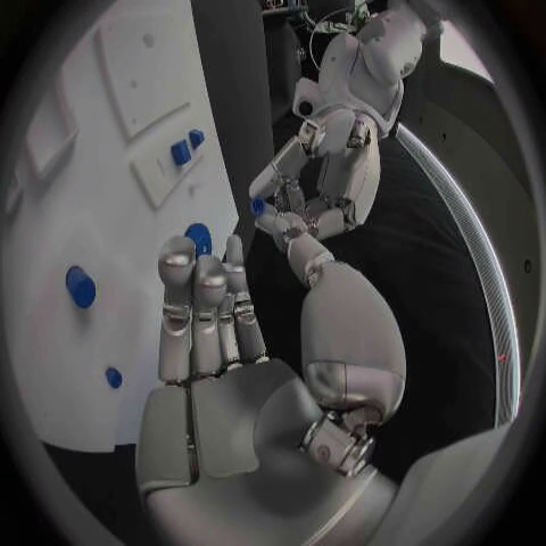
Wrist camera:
> How far is point (167, 126) to the gear at (199, 238)?
A: 28.5 centimeters B: 136.4 centimeters C: 13.1 centimeters D: 62.4 centimeters
C: 13.1 centimeters
> How far is point (182, 221) to point (233, 214)?
A: 16.2 centimeters B: 4.1 centimeters C: 8.1 centimeters
A: 16.2 centimeters
> How far is point (180, 201) to point (164, 179)?
A: 1.7 centimeters B: 4.2 centimeters C: 2.7 centimeters
B: 4.2 centimeters
> How far is point (132, 256) to point (145, 387)?
A: 25.6 centimeters B: 13.5 centimeters
B: 13.5 centimeters
